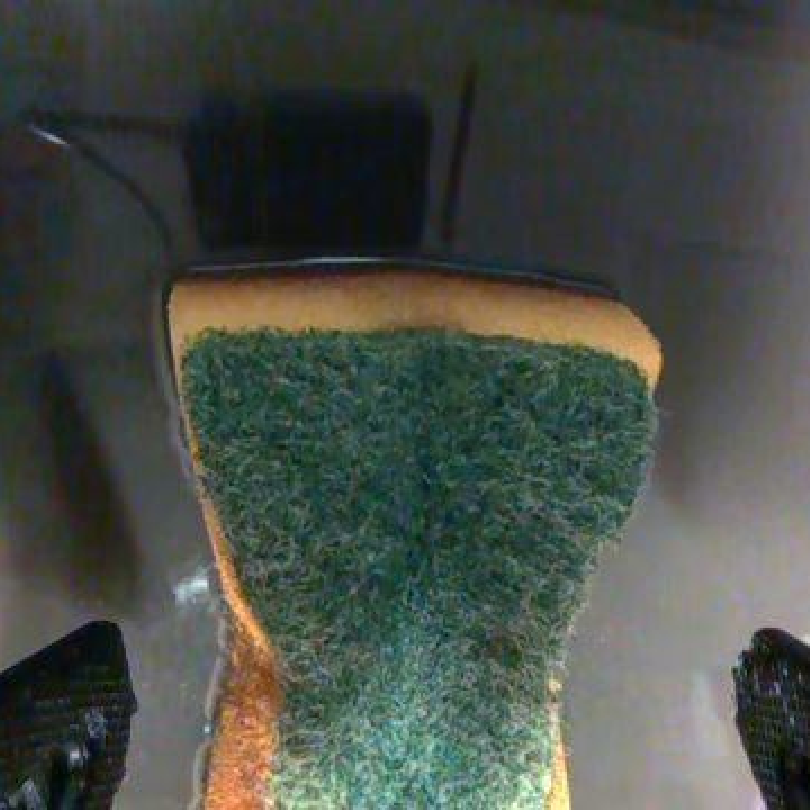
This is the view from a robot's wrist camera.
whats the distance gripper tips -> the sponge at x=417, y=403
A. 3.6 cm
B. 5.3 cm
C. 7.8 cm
A.
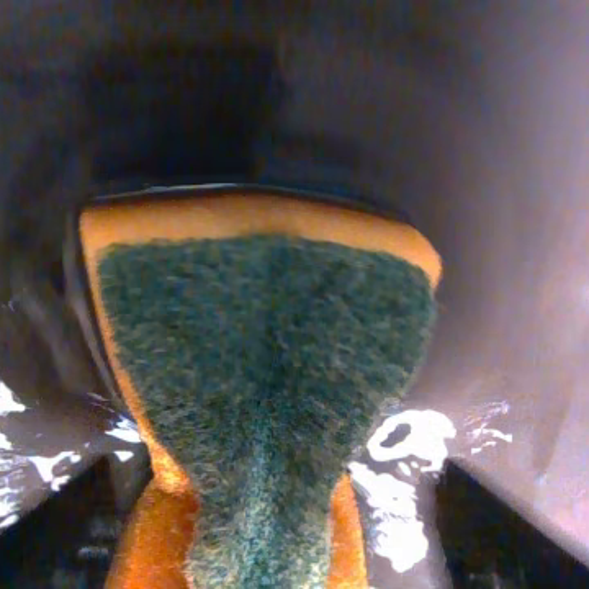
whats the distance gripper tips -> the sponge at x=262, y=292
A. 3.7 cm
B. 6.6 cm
A.
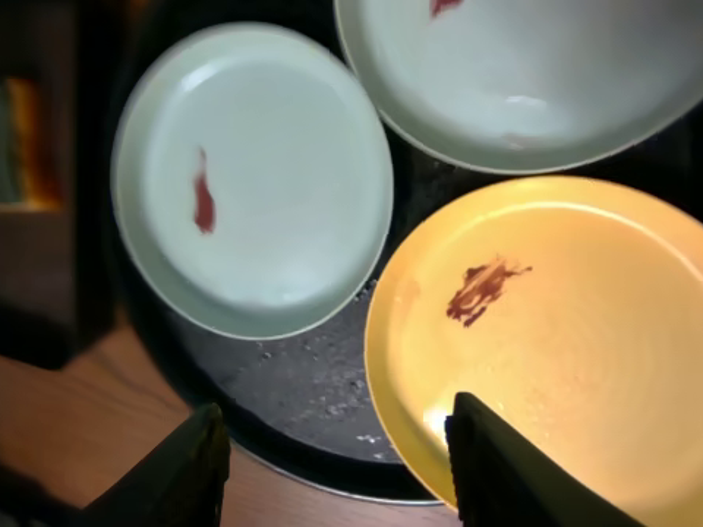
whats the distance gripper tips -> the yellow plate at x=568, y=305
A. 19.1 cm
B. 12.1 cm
A.
